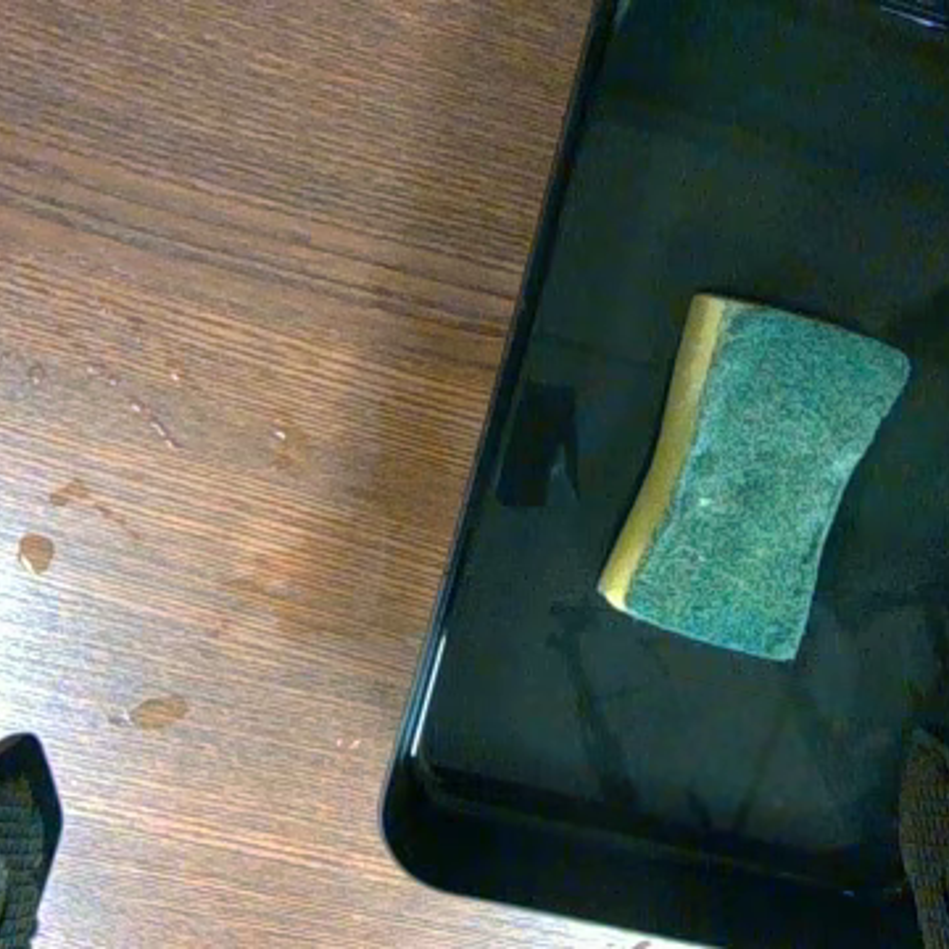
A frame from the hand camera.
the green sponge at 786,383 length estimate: 0.092 m
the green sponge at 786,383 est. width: 0.051 m
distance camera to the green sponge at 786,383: 0.228 m
